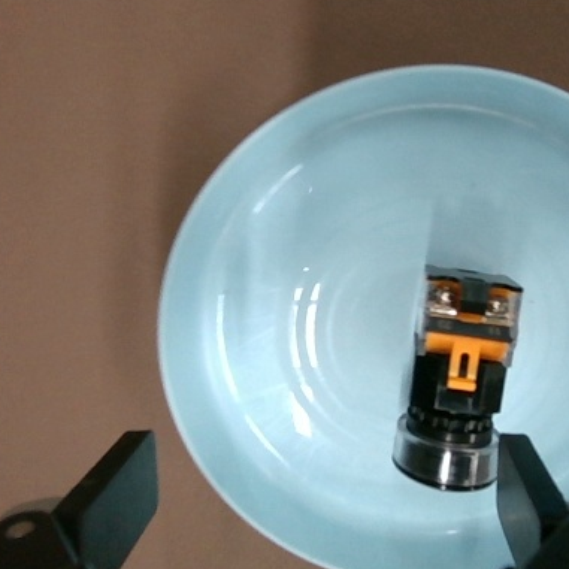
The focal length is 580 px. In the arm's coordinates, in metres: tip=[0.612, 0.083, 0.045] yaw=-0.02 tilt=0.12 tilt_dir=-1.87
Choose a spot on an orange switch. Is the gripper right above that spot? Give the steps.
Orange switch: pixel (462, 377)
Where the gripper would land: (340, 392)
Offset right in the image ≈ 0.040 m
Offset up in the image ≈ 0.020 m
Image right, in the arm's axes = (cos(yaw), sin(yaw)) = (cos(-0.02), sin(-0.02)) = (1.000, -0.020)
Image up, in the arm's axes = (-sin(yaw), cos(yaw)) = (0.020, 1.000)
Move = offset right × image right + offset up × image up = 0.040 × (1.000, -0.020) + 0.020 × (0.020, 1.000) = (0.040, 0.019) m
New position = tip + move = (0.612, 0.083) + (0.040, 0.019) = (0.652, 0.102) m
Length of the move = √(0.040² + 0.019²) = 0.044 m
Lined up (within 0.02 m)? 0.044 ≥ 0.02, so no
